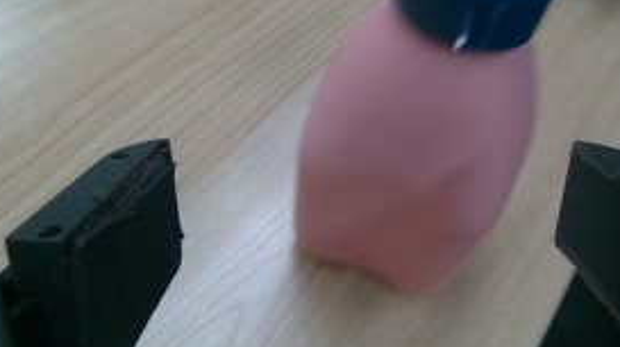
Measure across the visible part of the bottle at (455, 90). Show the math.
Physical span ≈ 5.3 cm
Edge pixels: (344, 46), (532, 121)
Span in pixels = √((532 − 344)² + (121 − 46)²) = 202 px
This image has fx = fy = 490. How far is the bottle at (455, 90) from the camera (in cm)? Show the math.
Depth = focal length × physical span ÷ span in pixels = 490 × 5.3 ÷ 202 = 12.9 cm
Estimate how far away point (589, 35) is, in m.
0.305
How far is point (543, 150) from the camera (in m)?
0.249
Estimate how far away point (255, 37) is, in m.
0.272
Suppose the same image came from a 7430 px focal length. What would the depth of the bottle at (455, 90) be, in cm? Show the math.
Depth = focal length × physical span ÷ span in pixels = 7430 × 5.3 ÷ 202 = 194.9 cm
